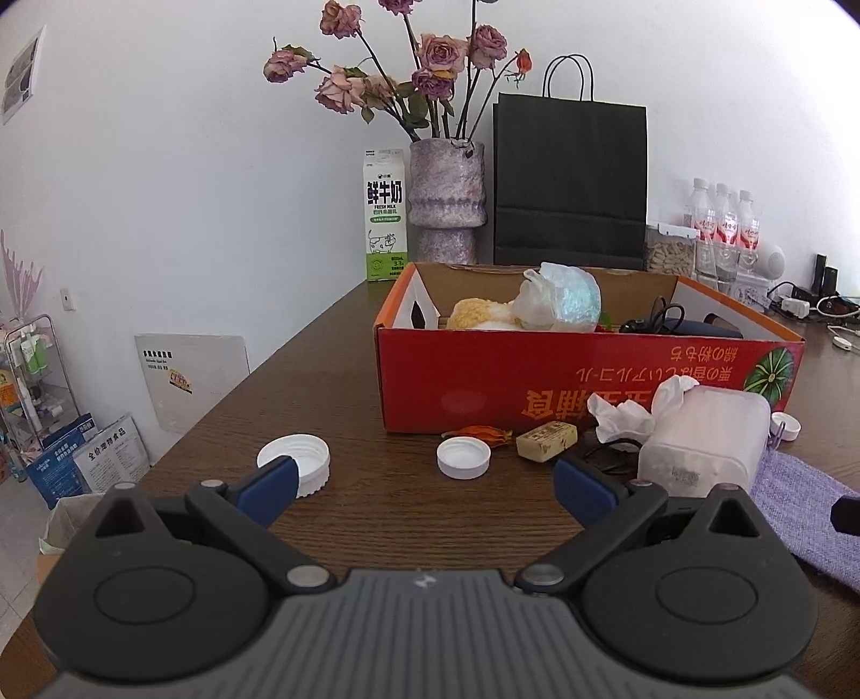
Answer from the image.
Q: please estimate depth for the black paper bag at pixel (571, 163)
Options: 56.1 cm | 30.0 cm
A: 56.1 cm
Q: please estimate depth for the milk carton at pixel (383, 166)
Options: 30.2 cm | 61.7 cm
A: 61.7 cm
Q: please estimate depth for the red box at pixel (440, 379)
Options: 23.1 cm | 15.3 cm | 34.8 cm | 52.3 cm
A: 23.1 cm
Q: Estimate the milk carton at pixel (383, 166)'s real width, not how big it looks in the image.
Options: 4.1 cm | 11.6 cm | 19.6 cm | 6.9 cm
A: 6.9 cm
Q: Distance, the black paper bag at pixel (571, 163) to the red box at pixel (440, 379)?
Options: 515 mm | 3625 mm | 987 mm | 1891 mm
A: 515 mm
